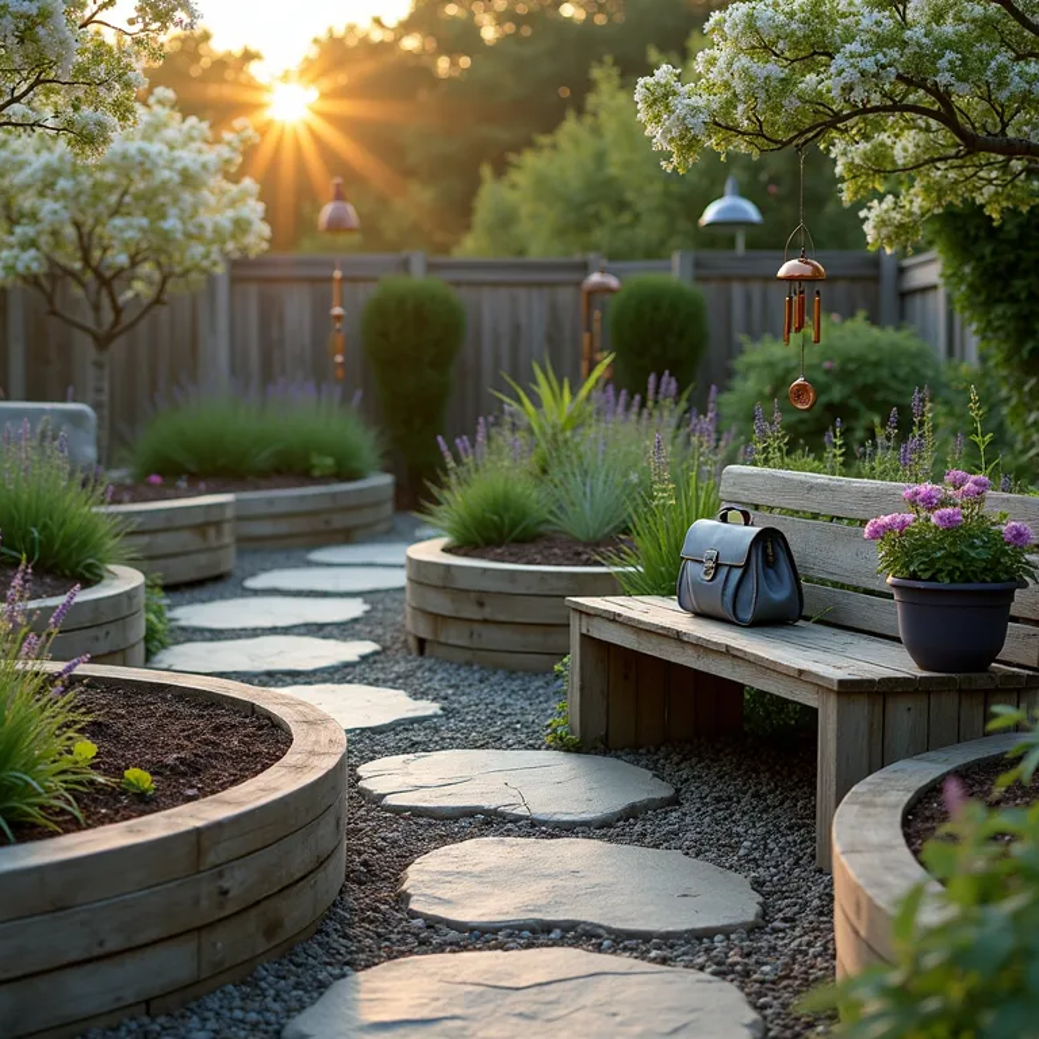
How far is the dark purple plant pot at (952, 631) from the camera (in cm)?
317.4
